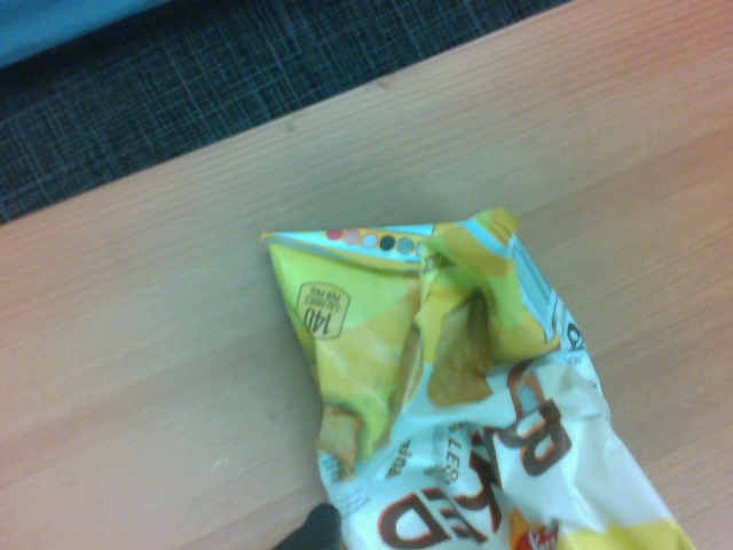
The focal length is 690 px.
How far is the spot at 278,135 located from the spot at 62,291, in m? 0.091 meters
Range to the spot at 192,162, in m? 0.245 meters
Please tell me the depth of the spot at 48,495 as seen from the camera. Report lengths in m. 0.232 meters
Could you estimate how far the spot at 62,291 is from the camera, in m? 0.237 meters
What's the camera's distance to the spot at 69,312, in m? 0.237 meters
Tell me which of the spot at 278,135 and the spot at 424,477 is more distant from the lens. the spot at 278,135
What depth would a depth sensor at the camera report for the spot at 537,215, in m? 0.254 meters
